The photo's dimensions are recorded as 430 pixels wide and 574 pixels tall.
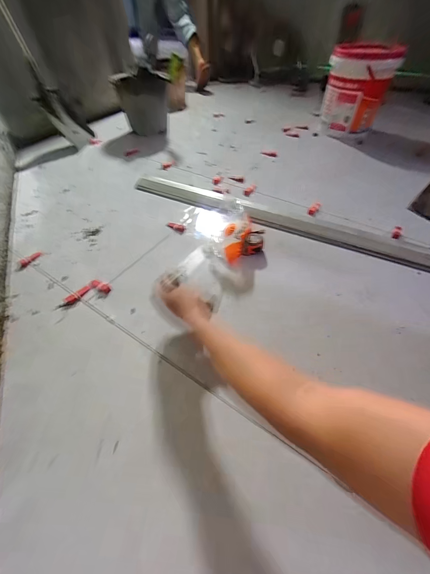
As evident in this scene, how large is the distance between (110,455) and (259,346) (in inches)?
13.94

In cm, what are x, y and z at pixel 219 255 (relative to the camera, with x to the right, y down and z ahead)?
(1.4, -9.7, 74.3)

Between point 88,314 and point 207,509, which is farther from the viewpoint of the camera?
point 88,314

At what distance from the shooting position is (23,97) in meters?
1.106

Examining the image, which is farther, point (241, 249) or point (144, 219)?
point (144, 219)

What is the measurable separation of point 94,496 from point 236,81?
2.646m

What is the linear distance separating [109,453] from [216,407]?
19.6 cm

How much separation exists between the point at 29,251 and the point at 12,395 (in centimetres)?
47.7

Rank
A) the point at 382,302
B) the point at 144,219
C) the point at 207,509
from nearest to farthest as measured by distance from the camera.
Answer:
the point at 207,509 < the point at 382,302 < the point at 144,219

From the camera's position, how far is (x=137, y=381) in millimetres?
481

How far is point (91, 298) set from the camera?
0.646m

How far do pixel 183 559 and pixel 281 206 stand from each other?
912mm

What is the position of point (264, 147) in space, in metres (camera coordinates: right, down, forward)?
(0.260, -0.733, 1.261)

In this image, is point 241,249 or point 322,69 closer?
point 241,249

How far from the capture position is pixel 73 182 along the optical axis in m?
0.990

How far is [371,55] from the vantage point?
1182 mm

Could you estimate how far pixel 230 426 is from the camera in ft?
1.432

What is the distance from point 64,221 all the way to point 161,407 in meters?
0.790

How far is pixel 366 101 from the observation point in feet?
4.118

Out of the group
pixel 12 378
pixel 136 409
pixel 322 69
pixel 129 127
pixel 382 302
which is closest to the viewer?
pixel 136 409

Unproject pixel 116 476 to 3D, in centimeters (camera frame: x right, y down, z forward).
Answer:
(-15.7, 30.0, 38.0)

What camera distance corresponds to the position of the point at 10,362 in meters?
0.532

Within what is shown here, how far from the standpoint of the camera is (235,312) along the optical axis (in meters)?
0.621
